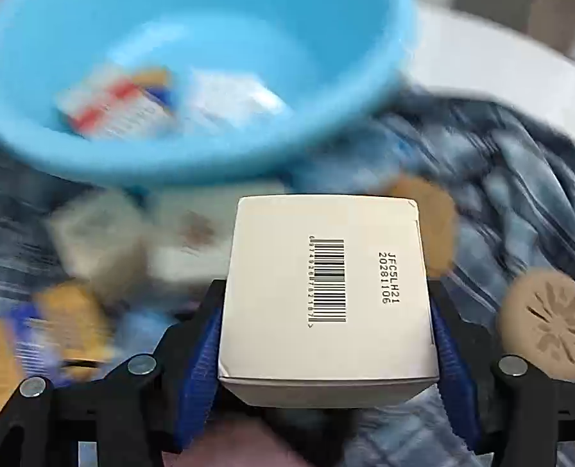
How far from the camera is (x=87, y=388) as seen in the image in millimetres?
77

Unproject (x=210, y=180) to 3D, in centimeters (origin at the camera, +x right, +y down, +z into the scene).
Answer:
(-4.2, -2.8, 21.2)

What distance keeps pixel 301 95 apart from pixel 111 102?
15.3cm

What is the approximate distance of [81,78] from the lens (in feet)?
0.945

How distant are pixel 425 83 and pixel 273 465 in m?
0.374

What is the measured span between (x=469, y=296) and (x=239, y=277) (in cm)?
17.3

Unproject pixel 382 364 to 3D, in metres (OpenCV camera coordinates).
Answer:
(0.023, 0.034, 0.095)

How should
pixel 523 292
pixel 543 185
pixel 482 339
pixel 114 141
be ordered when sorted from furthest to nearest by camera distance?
pixel 543 185
pixel 523 292
pixel 114 141
pixel 482 339

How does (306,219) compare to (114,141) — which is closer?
(306,219)

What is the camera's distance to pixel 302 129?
16.4 centimetres

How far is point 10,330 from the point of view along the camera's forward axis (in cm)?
17.4

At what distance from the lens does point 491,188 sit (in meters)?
0.247

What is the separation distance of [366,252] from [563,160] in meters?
0.276

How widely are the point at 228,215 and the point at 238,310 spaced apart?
10.4 centimetres

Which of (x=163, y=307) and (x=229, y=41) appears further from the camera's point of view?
(x=229, y=41)

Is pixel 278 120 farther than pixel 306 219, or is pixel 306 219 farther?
pixel 278 120

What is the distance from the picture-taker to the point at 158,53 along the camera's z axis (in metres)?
0.334

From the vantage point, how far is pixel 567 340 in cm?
18.8

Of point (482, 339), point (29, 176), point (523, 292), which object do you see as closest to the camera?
point (482, 339)

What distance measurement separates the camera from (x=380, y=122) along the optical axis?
27.6 centimetres

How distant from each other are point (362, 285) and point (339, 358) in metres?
0.022

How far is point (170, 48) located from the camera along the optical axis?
33.8cm

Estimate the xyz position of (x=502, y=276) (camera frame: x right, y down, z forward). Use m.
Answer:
(0.138, 0.031, 0.228)
